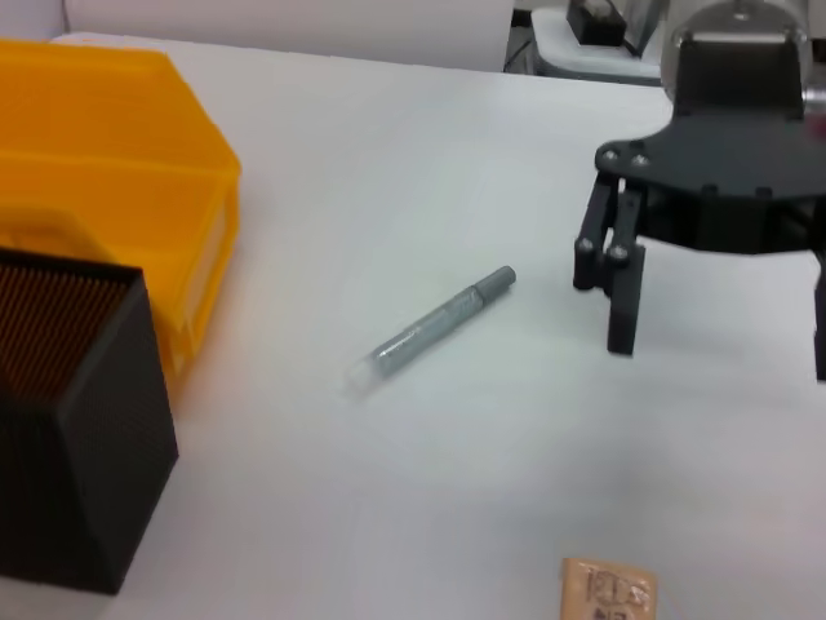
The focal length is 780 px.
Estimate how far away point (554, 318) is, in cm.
45.5
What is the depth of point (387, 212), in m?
0.527
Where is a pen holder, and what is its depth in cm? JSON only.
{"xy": [87, 432], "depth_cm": 26.4}
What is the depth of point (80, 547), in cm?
28.7
